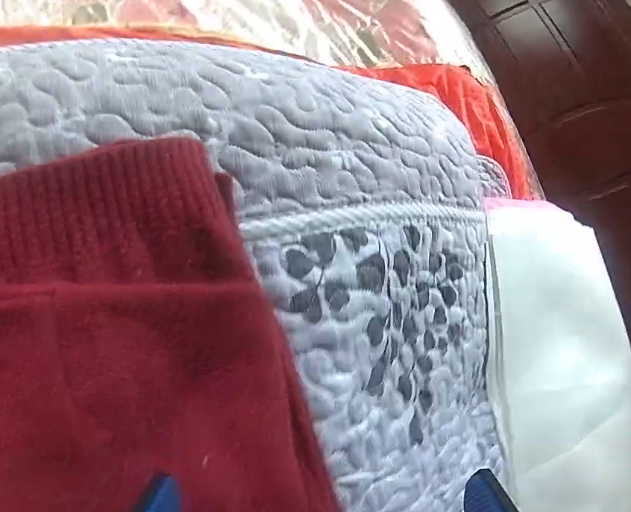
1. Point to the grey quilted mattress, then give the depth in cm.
(x=397, y=369), 29.6cm
